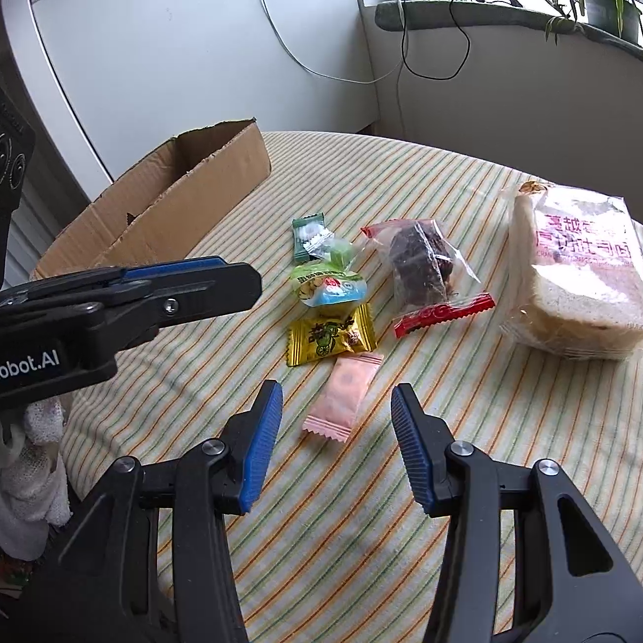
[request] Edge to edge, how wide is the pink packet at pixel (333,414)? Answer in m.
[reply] Somewhere near 0.018 m.
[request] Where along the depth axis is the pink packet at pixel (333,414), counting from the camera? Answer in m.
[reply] I'd estimate 0.128 m.
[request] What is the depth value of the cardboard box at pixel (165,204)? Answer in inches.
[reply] About 7.5 in from the camera.
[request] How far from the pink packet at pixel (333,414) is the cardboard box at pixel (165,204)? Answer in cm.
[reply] Estimated: 18.5 cm.
